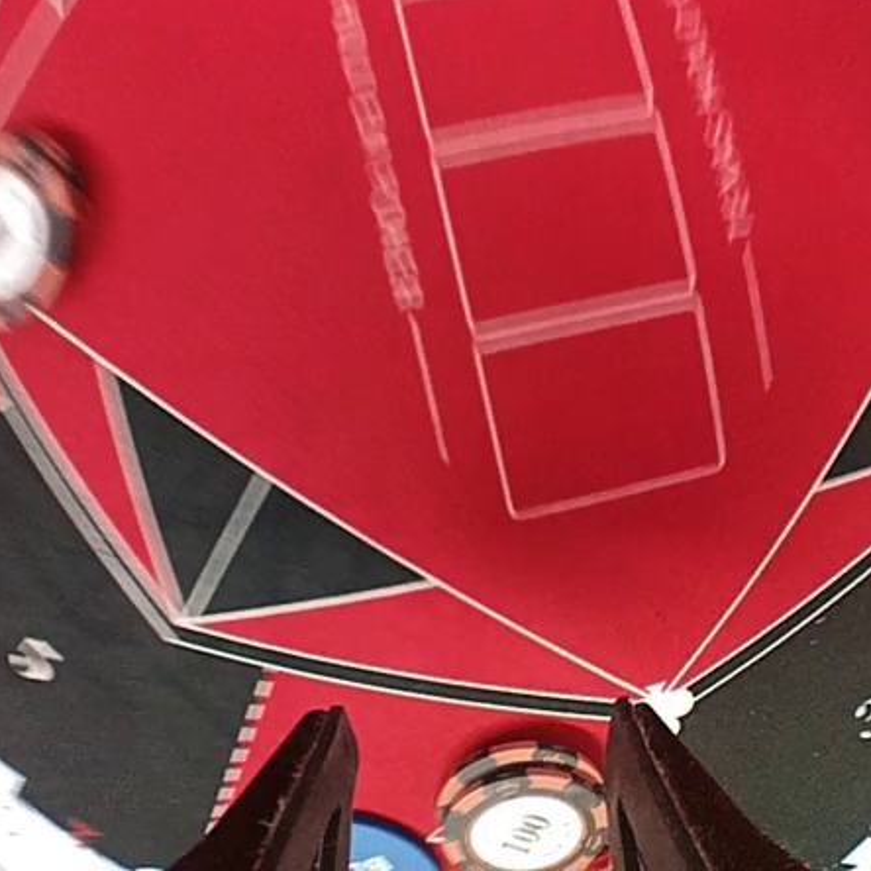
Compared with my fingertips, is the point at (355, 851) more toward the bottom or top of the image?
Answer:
bottom
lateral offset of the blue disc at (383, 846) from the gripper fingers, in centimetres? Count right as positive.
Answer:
-2.3
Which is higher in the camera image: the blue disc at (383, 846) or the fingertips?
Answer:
the fingertips
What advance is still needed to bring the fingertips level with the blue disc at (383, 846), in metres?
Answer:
0.018
